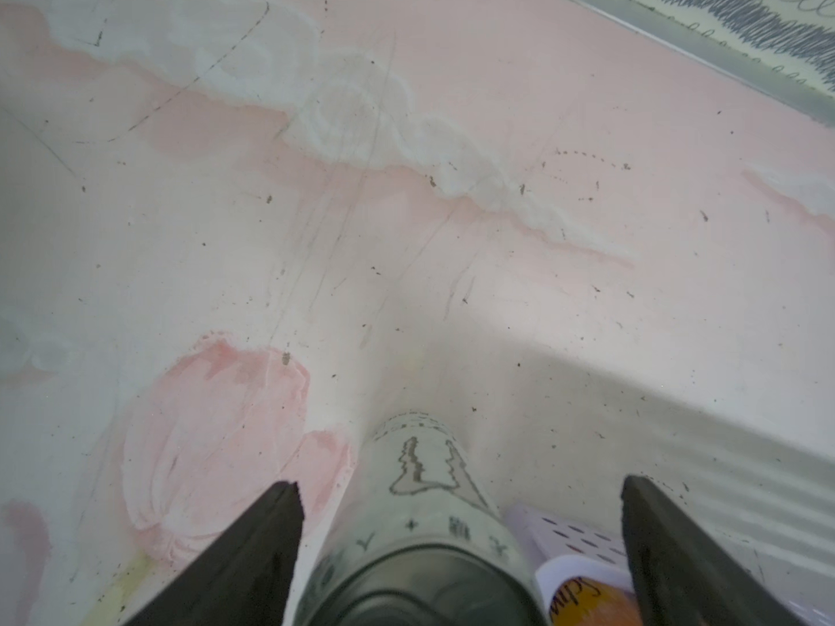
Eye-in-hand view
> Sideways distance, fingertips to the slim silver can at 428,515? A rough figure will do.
left 7 mm
